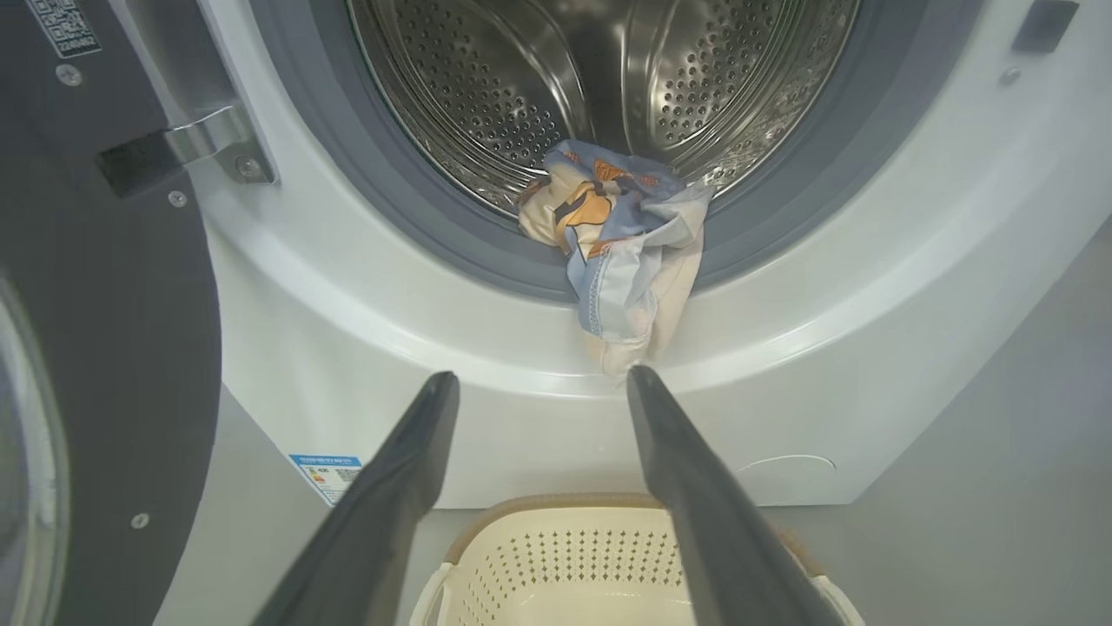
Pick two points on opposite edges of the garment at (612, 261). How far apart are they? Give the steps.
Real size ≈ 13.1 cm
Edge pixels: (520, 226), (690, 290)
Size in the image = √((690 - 520)² + (290 - 226)²) = 182 px
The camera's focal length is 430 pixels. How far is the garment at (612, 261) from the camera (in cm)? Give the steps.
Depth = focal length × real size / size in the image = 430 × 13.1 / 182 = 31.0 cm
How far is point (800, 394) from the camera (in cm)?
32.6
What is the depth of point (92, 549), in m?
0.163
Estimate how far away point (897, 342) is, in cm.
28.8
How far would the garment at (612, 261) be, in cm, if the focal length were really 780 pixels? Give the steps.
Depth = focal length × real size / size in the image = 780 × 13.1 / 182 = 56.1 cm
